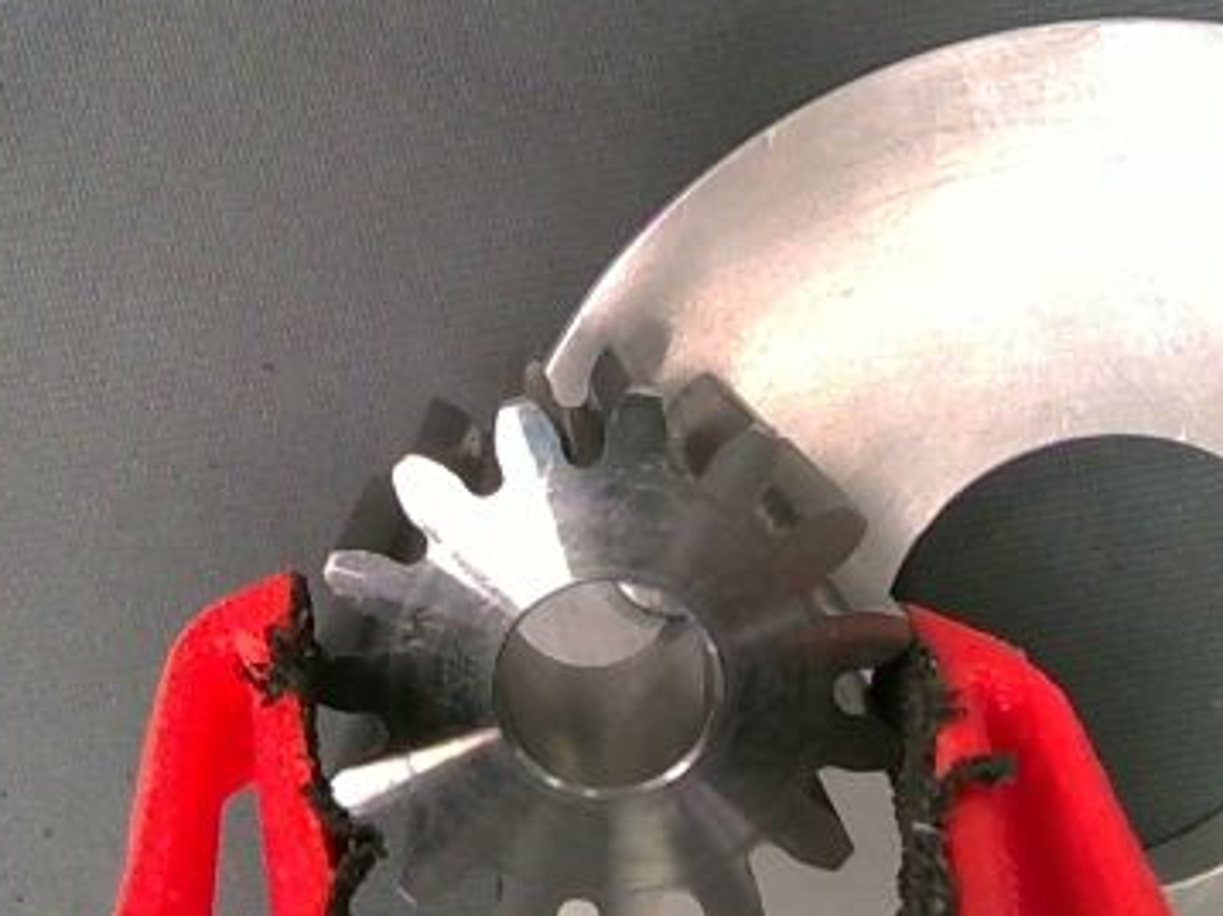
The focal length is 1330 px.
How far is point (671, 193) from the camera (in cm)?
14.4
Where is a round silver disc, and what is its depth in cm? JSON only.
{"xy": [1033, 240], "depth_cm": 13.5}
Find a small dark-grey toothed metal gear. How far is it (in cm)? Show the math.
Location: (606, 661)
Edges: (455, 453), (754, 878)
Size in pixels = √((754 − 455)² + (878 − 453)²) = 520 px
True size ≈ 3.6 cm
Distance = focal length × true size / size in pixels = 1330 × 3.6 / 520 = 9.2 cm
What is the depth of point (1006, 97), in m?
0.134
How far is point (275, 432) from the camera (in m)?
0.148
